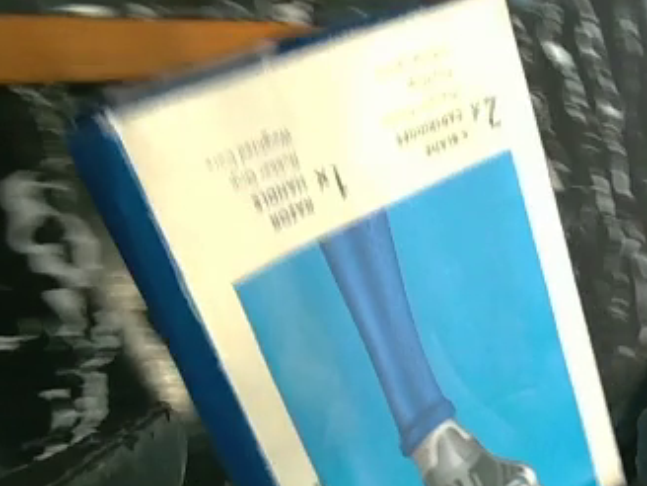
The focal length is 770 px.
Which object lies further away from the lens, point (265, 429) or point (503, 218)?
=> That would be point (503, 218).
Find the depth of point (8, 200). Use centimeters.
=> Its depth is about 28.2 centimetres.
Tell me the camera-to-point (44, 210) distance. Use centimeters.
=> Maybe 28.9 centimetres.
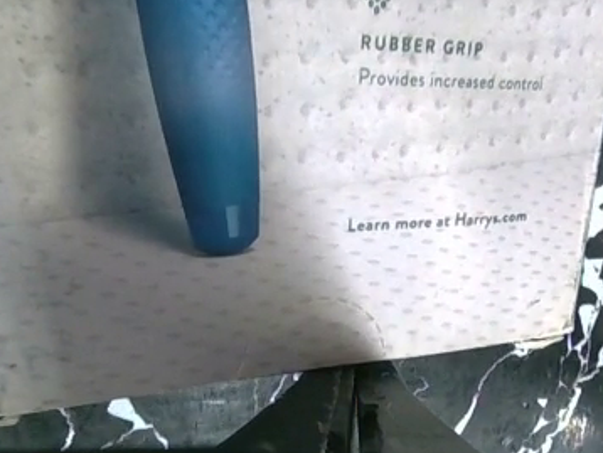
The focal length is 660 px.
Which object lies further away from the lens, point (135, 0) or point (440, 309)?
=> That would be point (440, 309).
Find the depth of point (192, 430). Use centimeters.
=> Its depth is about 17.6 centimetres.
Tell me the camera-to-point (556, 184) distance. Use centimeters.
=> Maybe 11.7 centimetres.
